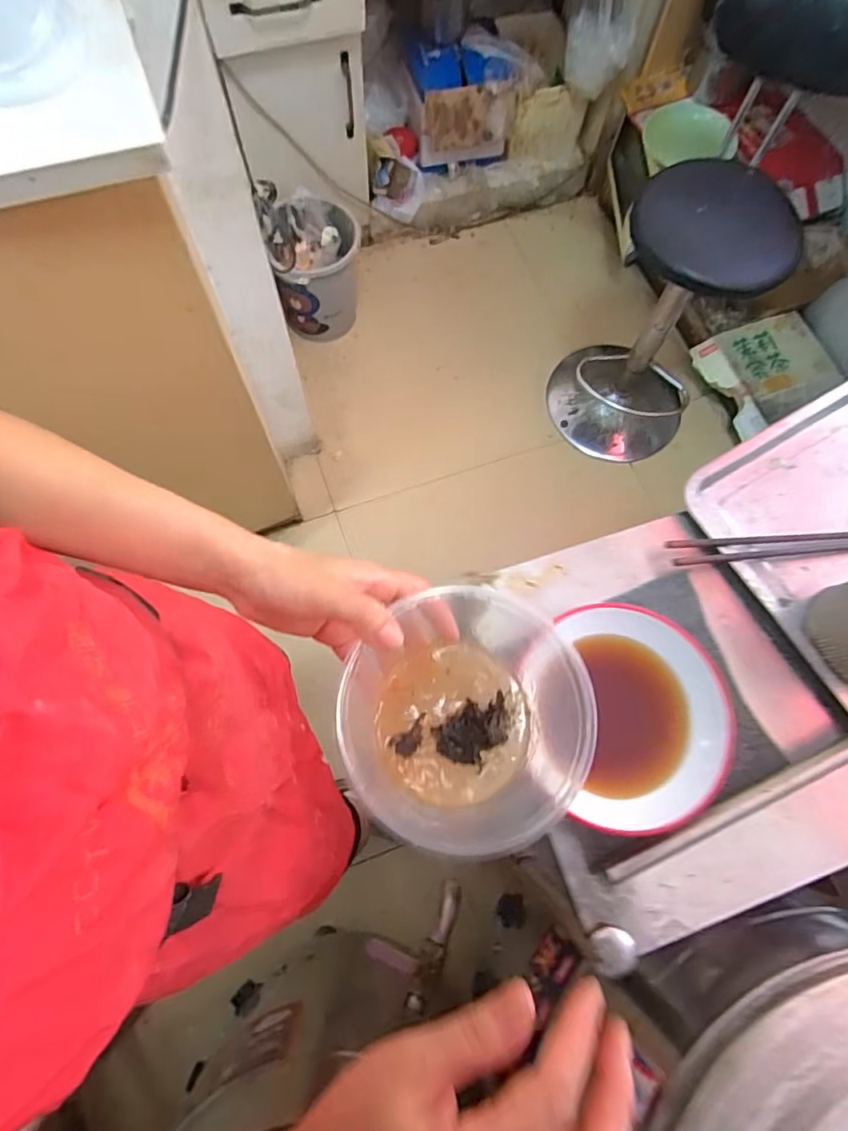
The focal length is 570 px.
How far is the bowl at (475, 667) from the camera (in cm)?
36.3
